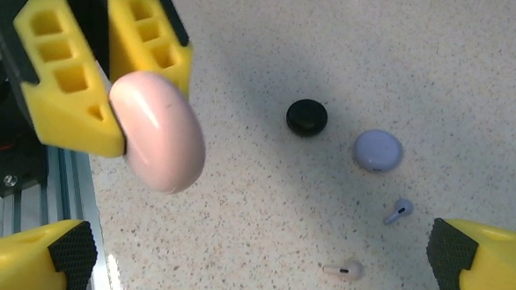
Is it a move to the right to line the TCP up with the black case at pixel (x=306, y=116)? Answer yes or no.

Yes

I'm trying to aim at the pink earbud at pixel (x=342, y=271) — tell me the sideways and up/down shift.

Centering the claw on the pink earbud at pixel (x=342, y=271) means moving it 75 millimeters right and 190 millimeters down.

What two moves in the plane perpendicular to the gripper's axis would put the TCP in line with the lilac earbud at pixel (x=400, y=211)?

Aligning the claw with the lilac earbud at pixel (x=400, y=211) in the gripper's frame takes 140 millimeters right and 166 millimeters down.

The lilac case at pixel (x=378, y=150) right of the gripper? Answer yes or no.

Yes

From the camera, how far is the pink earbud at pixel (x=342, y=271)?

The depth of the pink earbud at pixel (x=342, y=271) is 303 millimeters.

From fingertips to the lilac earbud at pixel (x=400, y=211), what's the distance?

From the end effector fingertips to the lilac earbud at pixel (x=400, y=211) it is 289 millimeters.

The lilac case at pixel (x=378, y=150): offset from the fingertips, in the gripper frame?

The TCP reaches the lilac case at pixel (x=378, y=150) after a tool-frame translation of 129 millimeters right, 130 millimeters down and 244 millimeters forward.

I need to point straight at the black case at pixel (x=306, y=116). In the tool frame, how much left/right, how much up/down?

Aligning the claw with the black case at pixel (x=306, y=116) in the gripper's own frame takes 57 millimeters right and 115 millimeters down.

